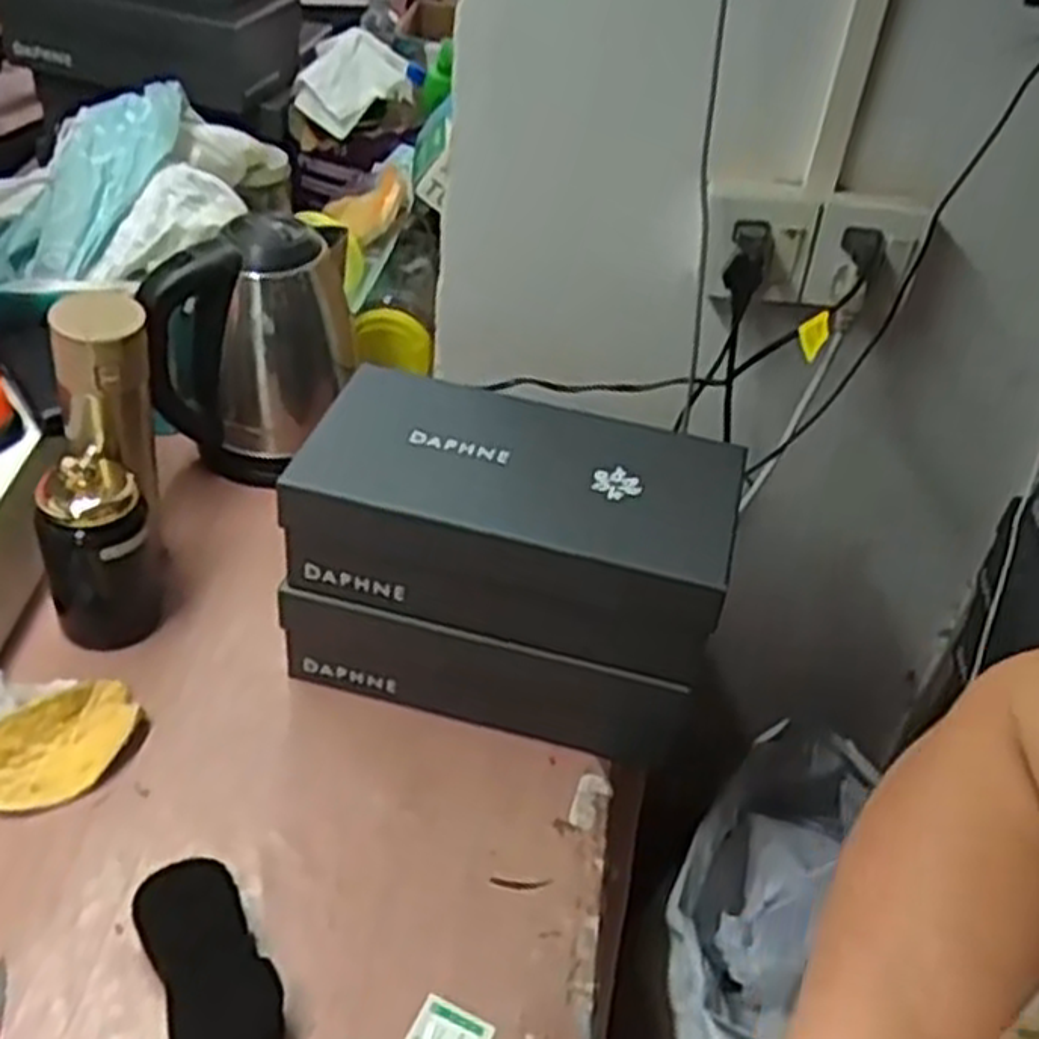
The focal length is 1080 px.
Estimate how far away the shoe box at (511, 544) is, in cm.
76.4
